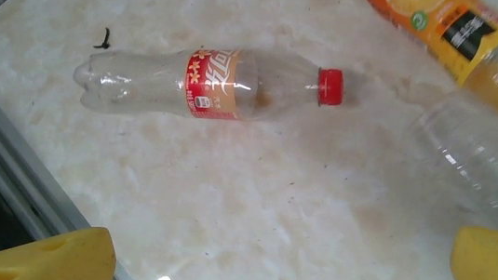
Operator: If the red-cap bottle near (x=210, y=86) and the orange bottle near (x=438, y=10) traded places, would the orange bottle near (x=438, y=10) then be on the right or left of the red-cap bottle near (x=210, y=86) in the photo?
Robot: left
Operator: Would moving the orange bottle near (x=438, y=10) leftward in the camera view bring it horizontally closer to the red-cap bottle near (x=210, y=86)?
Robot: yes
